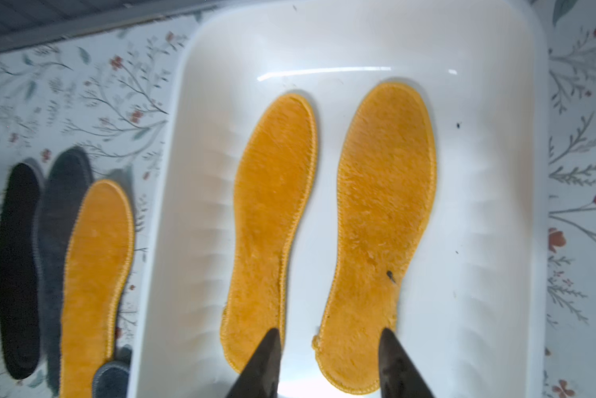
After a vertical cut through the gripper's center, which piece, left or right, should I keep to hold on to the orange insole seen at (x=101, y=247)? left
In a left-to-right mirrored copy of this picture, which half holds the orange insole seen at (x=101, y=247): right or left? right
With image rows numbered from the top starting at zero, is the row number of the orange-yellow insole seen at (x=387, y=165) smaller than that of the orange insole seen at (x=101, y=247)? yes
